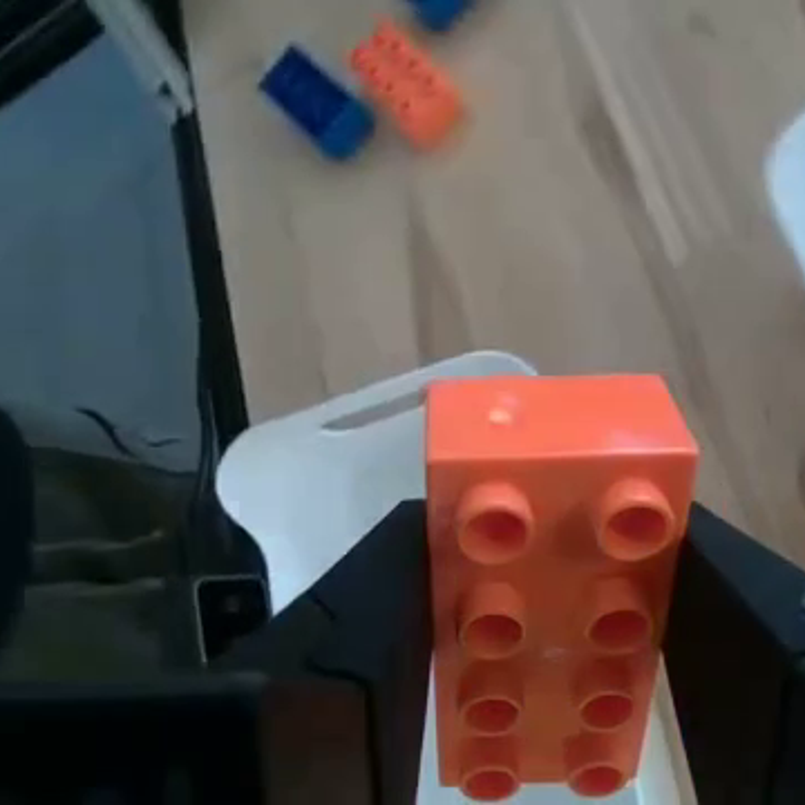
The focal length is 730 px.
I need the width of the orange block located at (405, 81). 3.3 centimetres.
